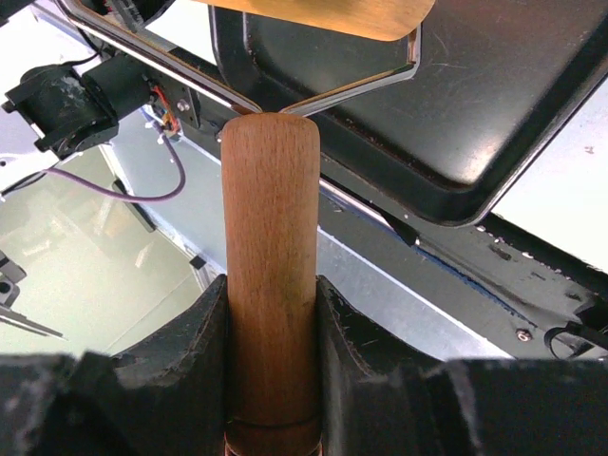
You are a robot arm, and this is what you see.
Along the viewing direction, how far away is pixel (175, 117)?
490mm
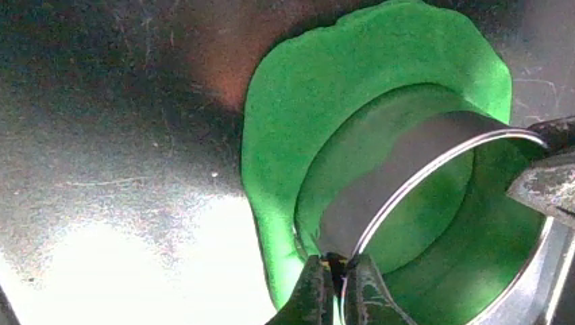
Along the viewing direction, how far away is pixel (467, 221)?
179mm
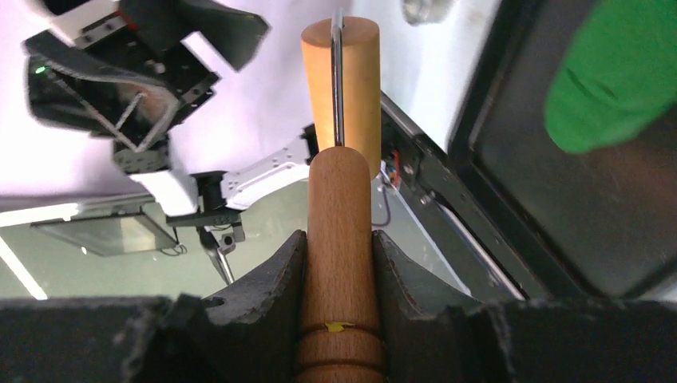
Along the viewing direction, how far away is pixel (460, 163)?
412mm
